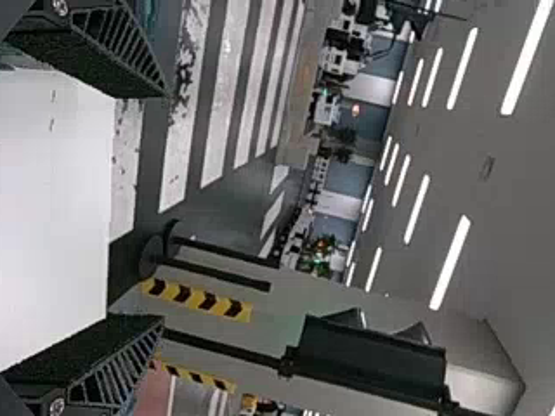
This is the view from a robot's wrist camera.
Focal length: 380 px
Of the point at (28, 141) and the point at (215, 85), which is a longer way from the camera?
Depth comparison of the point at (28, 141) and the point at (215, 85): the farther is the point at (215, 85).
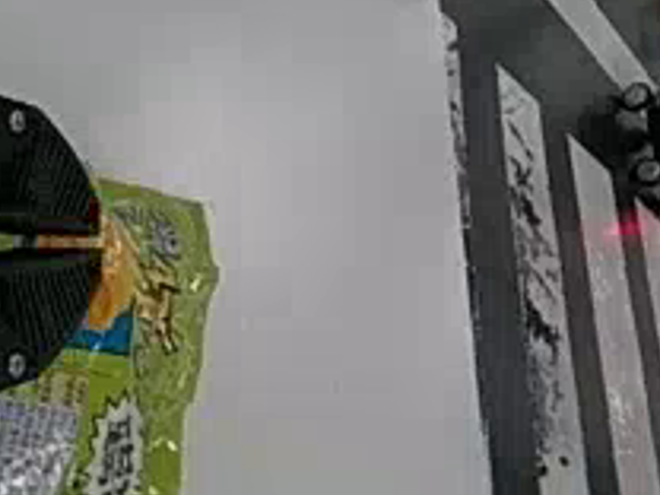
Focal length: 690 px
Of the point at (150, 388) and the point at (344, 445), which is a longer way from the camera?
Depth comparison of the point at (150, 388) and the point at (344, 445): the farther is the point at (344, 445).
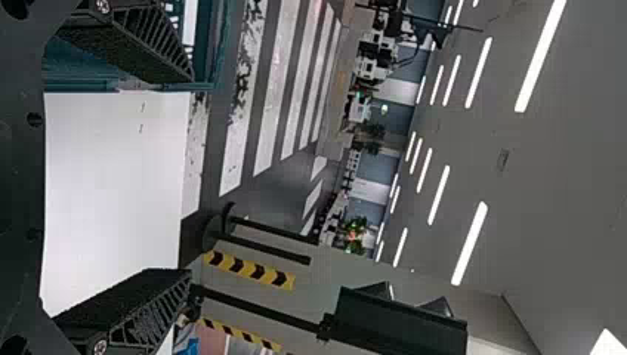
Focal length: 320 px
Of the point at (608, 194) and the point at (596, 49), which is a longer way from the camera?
Depth comparison of the point at (608, 194) and the point at (596, 49): the farther is the point at (596, 49).
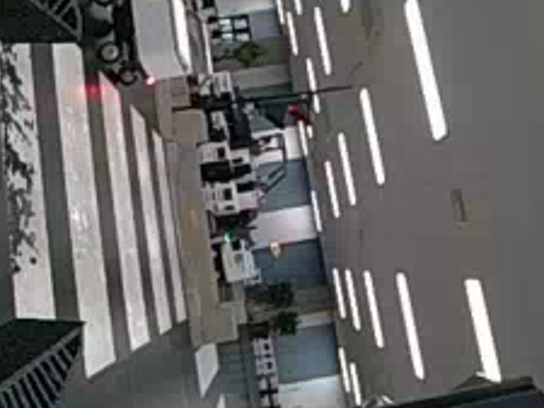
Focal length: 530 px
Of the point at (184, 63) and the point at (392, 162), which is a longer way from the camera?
Depth comparison of the point at (184, 63) and the point at (392, 162): the farther is the point at (392, 162).
